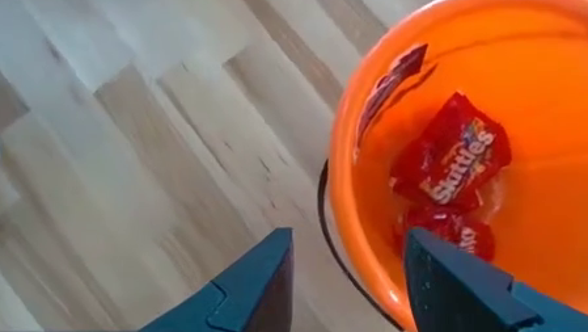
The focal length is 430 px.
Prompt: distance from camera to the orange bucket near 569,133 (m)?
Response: Somewhere near 0.238 m.

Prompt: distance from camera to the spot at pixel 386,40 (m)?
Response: Somewhere near 0.185 m.

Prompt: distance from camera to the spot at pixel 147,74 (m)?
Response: Somewhere near 0.327 m.

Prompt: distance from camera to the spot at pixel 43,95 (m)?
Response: Somewhere near 0.329 m.

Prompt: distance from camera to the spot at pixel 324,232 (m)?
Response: Somewhere near 0.311 m.

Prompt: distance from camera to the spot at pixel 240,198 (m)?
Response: Somewhere near 0.316 m.

